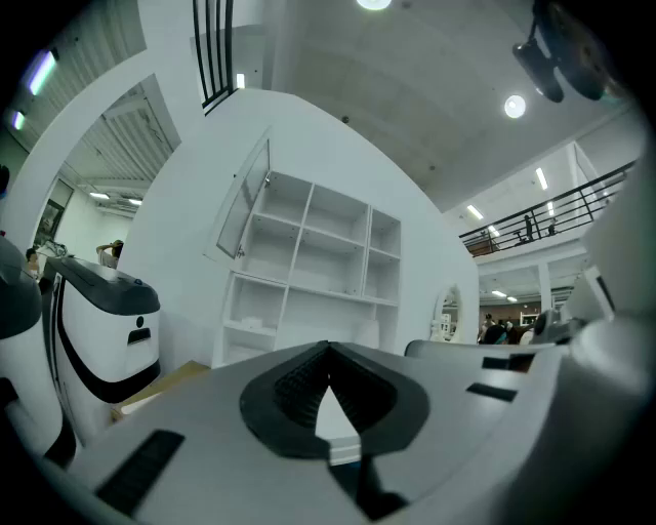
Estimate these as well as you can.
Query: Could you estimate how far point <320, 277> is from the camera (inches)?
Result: about 42.4 in
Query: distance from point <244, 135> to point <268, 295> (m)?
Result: about 1.557 m
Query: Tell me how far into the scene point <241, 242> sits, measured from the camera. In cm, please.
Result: about 70.0 cm
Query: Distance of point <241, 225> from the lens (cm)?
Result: about 65.3 cm
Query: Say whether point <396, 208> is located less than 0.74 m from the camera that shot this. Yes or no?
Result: no
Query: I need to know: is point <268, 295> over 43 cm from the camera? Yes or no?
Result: yes
